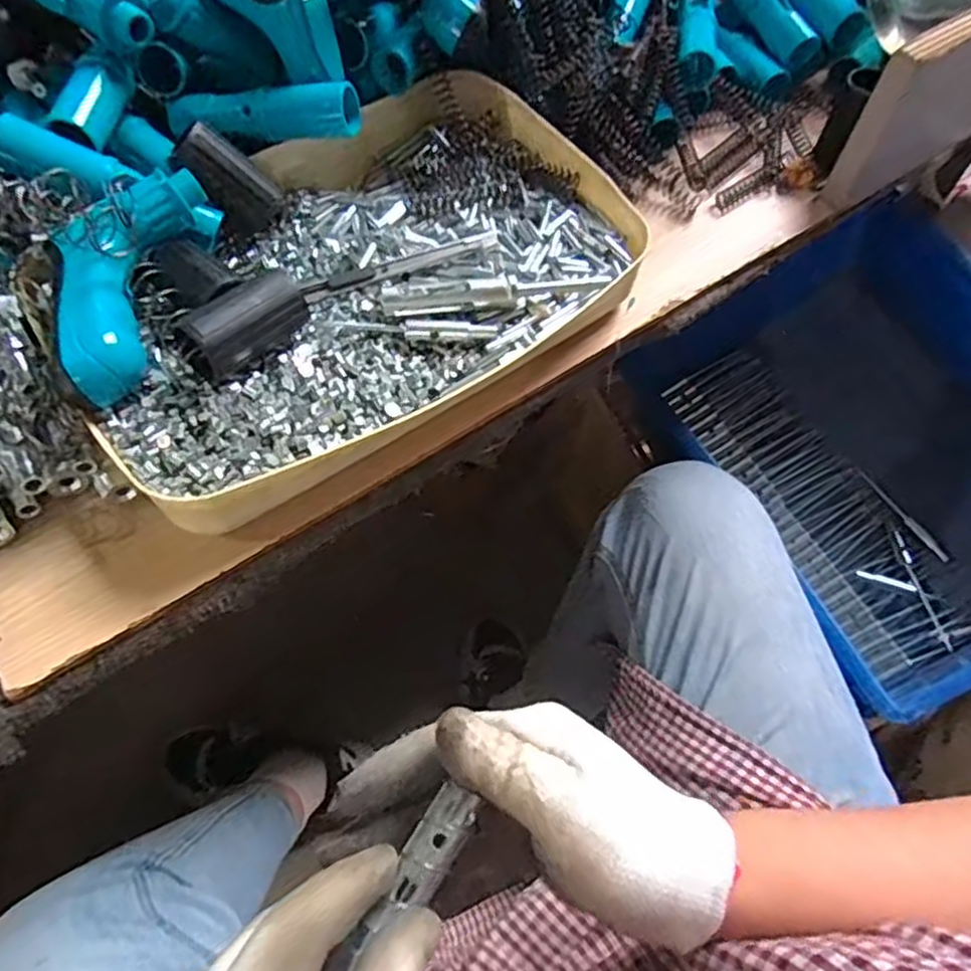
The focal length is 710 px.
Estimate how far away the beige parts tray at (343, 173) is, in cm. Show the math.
Endpoints: (93, 437), (583, 152)
Real size ≈ 34.3 cm
Size in pixels = √((583 - 93)² + (437 - 152)²) = 567 px
Distance = focal length · real size / size in pixels = 710 · 34.3 / 567 = 43.0 cm
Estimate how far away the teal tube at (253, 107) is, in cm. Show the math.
Endpoints: (168, 123), (361, 107)
Real size ≈ 11.9 cm
Size in pixels = √((361 - 168)² + (123 - 107)²) = 194 px
Distance = focal length · real size / size in pixels = 710 · 11.9 / 194 = 43.6 cm
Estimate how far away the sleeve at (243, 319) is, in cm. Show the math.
Endpoints: (189, 356), (302, 290)
Real size ≈ 6.7 cm
Size in pixels = √((302 - 189)² + (356 - 290)²) = 131 px
Distance = focal length · real size / size in pixels = 710 · 6.7 / 131 = 36.3 cm
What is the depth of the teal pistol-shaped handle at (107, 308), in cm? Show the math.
Endpoints: (183, 169), (99, 410)
Real size ≈ 13.3 cm
Size in pixels = √((183 - 99)² + (410 - 169)²) = 255 px
Distance = focal length · real size / size in pixels = 710 · 13.3 / 255 = 37.0 cm
